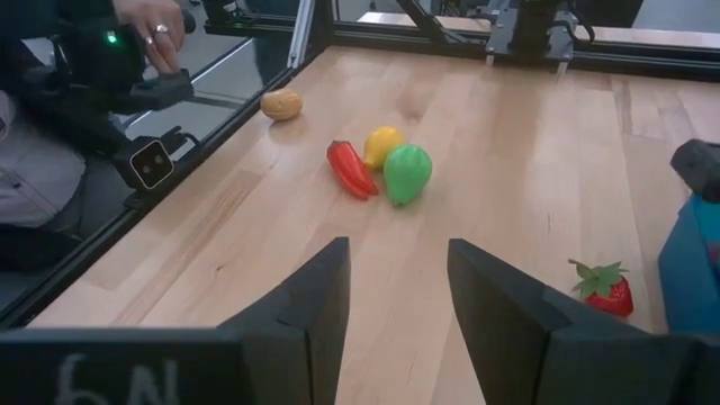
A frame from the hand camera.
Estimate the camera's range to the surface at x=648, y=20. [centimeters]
266.4 centimeters.
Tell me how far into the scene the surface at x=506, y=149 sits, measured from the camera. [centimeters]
43.2 centimeters.
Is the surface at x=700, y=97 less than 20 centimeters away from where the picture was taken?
No.
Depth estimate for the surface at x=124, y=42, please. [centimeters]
35.0 centimeters.
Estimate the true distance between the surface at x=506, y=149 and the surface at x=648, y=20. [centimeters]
323.3 centimeters.
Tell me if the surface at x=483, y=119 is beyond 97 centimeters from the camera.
No.
